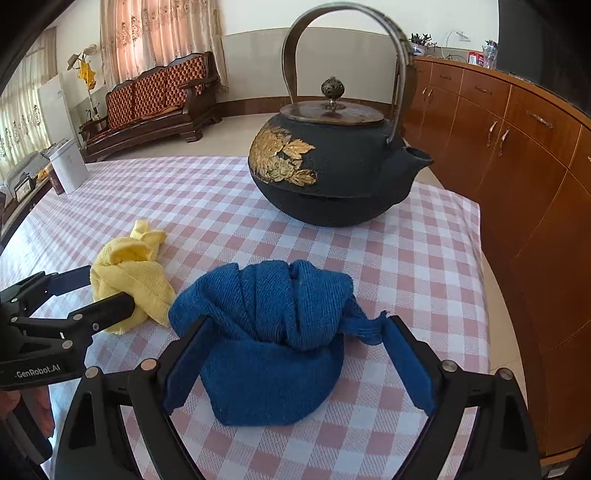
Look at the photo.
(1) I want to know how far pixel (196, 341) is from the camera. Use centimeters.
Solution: 9cm
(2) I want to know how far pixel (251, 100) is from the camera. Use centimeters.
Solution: 196cm
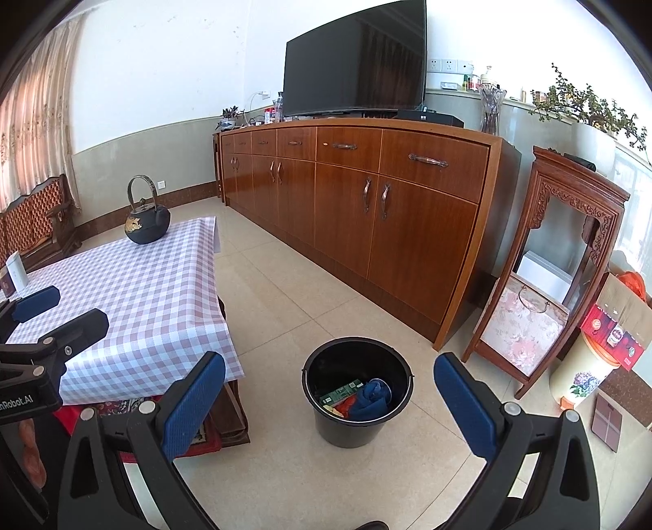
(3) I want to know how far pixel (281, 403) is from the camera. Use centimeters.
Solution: 69cm
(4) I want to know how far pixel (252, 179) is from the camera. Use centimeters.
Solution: 165cm
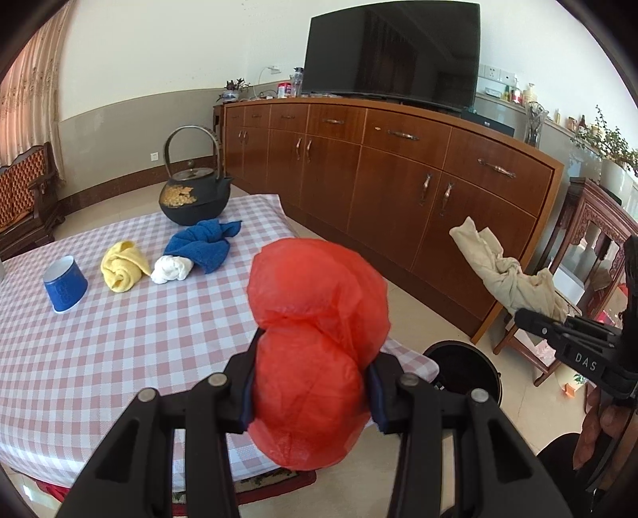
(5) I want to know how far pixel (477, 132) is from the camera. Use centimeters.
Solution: 56cm
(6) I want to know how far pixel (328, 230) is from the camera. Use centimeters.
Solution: 131cm
